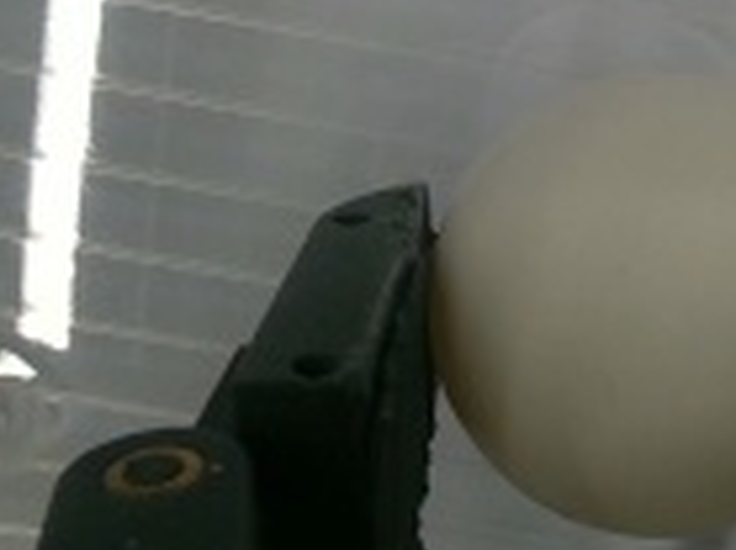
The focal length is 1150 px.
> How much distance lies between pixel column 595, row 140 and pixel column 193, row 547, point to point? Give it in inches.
1.6 in
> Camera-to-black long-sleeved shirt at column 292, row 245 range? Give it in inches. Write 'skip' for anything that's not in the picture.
skip
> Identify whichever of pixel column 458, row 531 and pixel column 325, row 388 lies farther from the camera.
pixel column 458, row 531
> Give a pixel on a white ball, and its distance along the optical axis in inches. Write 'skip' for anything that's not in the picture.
column 659, row 304, 3.0 in
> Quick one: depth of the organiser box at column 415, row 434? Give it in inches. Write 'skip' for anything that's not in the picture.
skip
